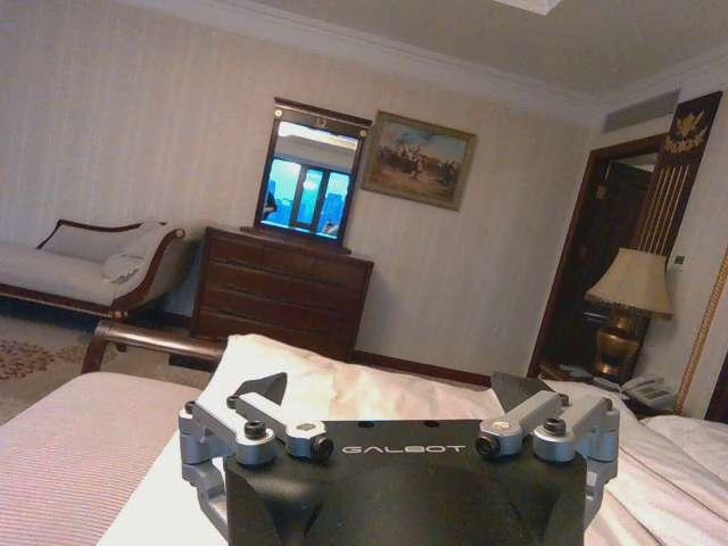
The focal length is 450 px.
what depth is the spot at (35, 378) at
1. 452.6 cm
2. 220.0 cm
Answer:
2
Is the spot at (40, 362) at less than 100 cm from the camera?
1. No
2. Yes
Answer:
1
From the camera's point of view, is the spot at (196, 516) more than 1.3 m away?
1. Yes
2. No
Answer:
2
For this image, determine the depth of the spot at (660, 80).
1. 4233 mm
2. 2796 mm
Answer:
2
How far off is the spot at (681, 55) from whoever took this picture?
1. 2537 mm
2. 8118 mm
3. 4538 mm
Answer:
1
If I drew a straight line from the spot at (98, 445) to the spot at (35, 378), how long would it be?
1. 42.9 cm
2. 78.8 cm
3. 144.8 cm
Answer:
3
